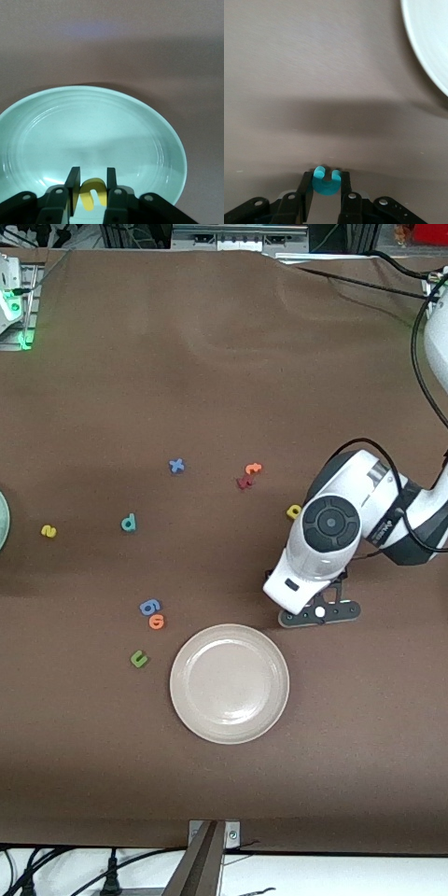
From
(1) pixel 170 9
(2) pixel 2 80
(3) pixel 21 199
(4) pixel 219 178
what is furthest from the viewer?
(4) pixel 219 178

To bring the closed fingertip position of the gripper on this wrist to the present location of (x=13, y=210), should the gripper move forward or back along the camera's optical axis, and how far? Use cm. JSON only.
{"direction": "back", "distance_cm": 6.6}

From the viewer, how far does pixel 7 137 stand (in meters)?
0.169

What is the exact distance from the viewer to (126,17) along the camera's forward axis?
0.459 ft

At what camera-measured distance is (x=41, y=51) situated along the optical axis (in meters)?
0.149

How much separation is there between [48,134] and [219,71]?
168 mm

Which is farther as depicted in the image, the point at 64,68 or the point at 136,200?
the point at 64,68

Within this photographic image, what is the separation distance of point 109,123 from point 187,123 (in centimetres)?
7.7

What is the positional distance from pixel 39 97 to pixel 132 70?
0.082 meters

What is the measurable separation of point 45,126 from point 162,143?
0.113 metres

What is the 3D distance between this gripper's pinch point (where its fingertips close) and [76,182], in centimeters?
2.8

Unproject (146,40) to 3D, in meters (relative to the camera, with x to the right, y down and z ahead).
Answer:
(0.028, -0.058, 0.147)

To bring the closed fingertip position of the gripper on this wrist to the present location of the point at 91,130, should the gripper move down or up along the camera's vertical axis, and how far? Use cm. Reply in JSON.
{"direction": "up", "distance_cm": 4.3}

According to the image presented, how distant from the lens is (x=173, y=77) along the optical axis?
16.0 centimetres

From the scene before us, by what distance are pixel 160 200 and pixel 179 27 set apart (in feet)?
0.418

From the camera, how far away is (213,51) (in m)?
0.152

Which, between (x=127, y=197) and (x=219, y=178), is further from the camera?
(x=219, y=178)

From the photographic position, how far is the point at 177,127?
7.14 inches

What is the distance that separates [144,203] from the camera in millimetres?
105

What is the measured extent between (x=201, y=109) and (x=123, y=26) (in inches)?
4.11

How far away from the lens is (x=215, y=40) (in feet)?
0.486

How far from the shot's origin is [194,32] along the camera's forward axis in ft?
0.477

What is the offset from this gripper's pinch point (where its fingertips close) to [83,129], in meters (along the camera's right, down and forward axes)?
(-0.012, -0.043, 0.012)

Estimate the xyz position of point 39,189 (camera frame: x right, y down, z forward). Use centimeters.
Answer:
(-8.5, 9.0, 20.6)

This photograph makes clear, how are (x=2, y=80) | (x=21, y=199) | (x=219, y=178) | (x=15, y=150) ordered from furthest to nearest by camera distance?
(x=219, y=178), (x=15, y=150), (x=2, y=80), (x=21, y=199)

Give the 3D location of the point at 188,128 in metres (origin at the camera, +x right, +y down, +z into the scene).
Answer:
(0.076, 0.017, 0.182)

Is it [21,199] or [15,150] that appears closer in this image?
[21,199]
